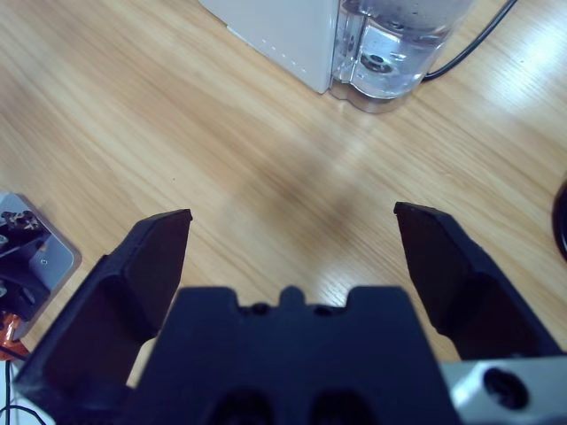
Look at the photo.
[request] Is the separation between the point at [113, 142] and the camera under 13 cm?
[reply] no
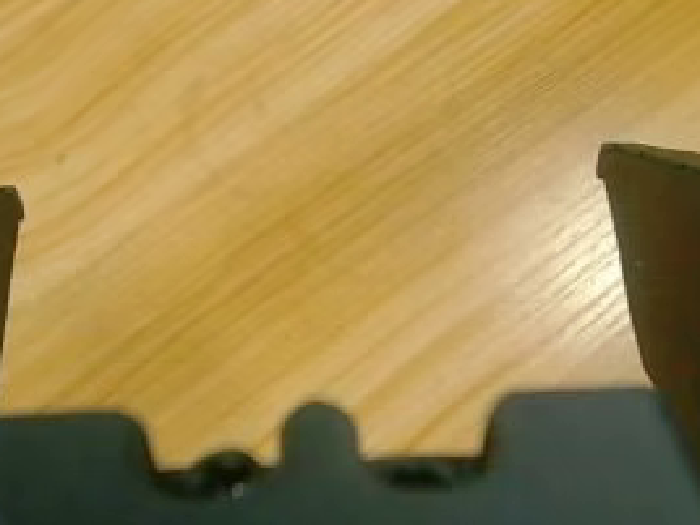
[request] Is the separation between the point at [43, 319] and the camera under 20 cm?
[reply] no
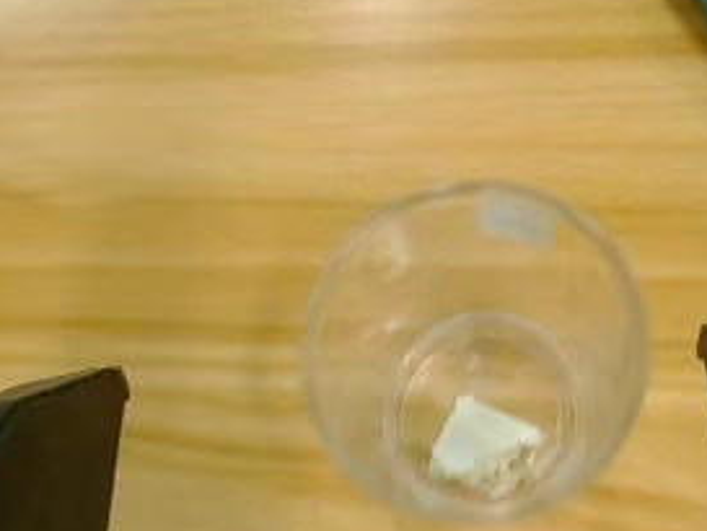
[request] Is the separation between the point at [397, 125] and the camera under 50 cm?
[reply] yes
